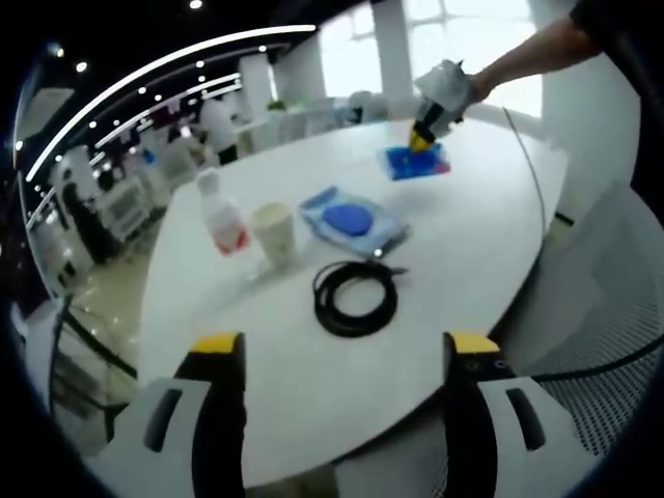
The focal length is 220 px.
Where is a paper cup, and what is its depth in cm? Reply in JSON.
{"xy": [273, 218], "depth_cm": 30.1}
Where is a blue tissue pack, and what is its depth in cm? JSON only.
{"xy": [405, 165], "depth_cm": 39.2}
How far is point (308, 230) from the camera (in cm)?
40.7
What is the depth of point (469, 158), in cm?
65.5
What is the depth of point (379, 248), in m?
0.324
